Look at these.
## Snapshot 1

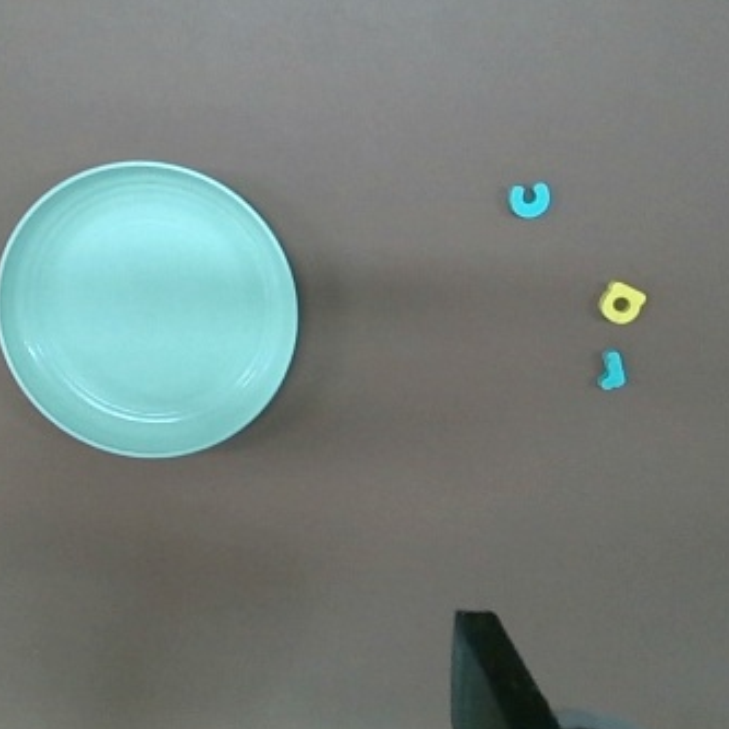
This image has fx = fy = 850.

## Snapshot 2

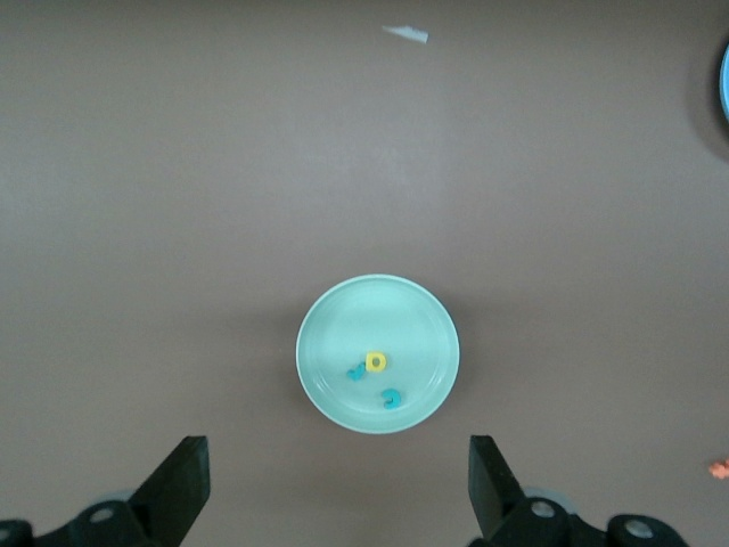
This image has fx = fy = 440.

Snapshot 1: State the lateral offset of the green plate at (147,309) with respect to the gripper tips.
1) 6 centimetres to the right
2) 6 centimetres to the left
2
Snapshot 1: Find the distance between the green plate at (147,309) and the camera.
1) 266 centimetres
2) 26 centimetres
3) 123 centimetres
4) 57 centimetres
4
